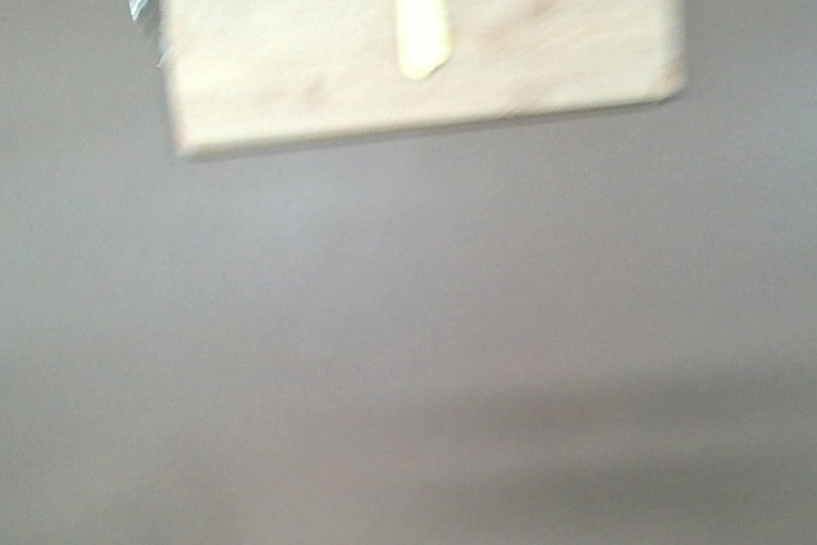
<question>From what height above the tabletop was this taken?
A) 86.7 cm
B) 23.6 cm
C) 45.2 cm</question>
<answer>C) 45.2 cm</answer>
